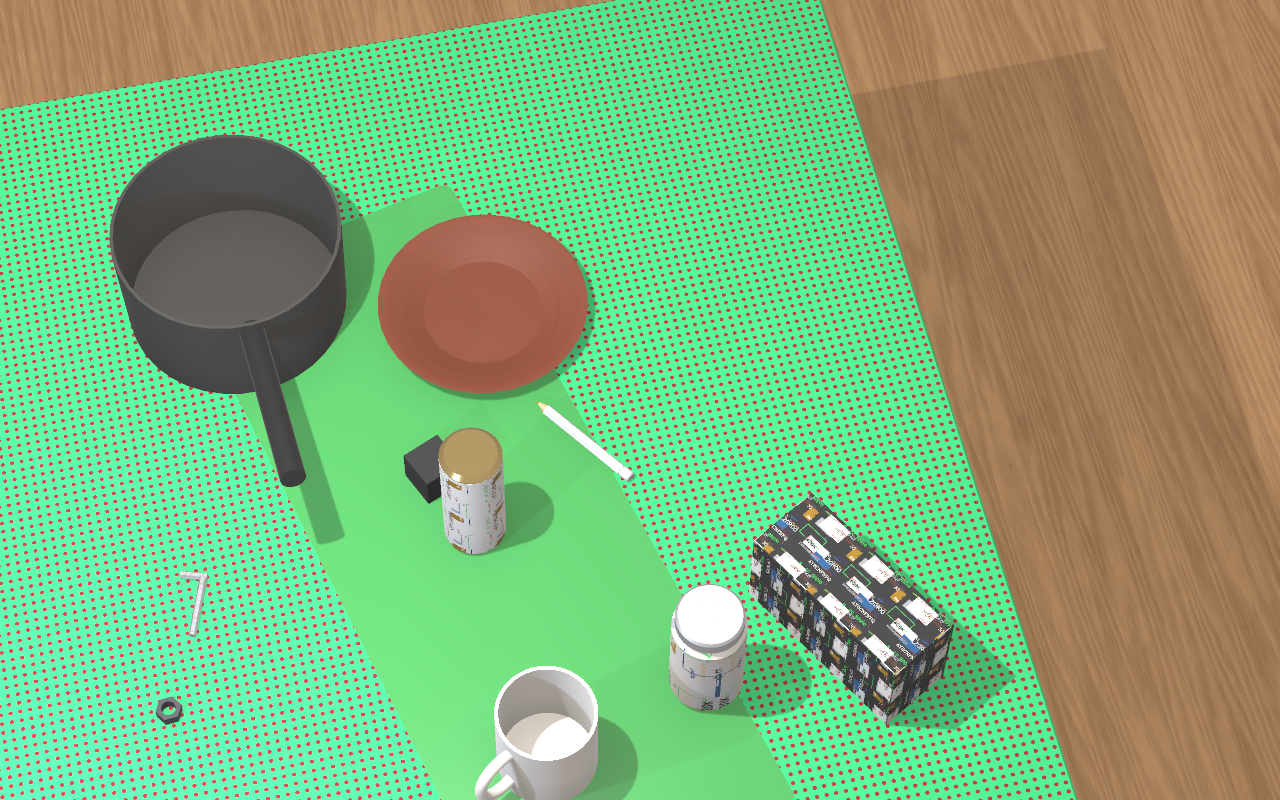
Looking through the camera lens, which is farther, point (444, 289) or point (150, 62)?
point (150, 62)

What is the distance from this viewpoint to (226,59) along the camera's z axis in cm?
411.8

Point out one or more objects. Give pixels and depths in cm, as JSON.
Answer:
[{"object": "cube", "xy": [425, 468], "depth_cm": 279.9}, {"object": "mug", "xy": [543, 737], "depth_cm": 270.9}]

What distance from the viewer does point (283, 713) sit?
272.1 centimetres

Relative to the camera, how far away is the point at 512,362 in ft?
9.47

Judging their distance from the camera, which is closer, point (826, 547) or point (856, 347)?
point (826, 547)

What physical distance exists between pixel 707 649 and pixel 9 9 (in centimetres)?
188.3

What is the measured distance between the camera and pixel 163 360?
286.0cm

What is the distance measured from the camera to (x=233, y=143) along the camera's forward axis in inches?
113.35

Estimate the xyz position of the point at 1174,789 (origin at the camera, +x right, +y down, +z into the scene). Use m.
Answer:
(0.594, 0.433, 3.636)

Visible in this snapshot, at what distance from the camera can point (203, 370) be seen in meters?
2.84

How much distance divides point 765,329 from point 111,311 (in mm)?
583

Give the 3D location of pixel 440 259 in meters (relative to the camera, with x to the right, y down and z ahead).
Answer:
(-0.179, -0.126, 2.937)

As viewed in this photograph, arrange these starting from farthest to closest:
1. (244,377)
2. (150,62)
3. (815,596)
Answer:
(150,62) → (244,377) → (815,596)

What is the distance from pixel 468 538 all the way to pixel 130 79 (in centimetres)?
151.2

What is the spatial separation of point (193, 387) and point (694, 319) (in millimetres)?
447

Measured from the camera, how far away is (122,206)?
111.95 inches

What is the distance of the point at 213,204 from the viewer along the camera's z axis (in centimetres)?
295.3
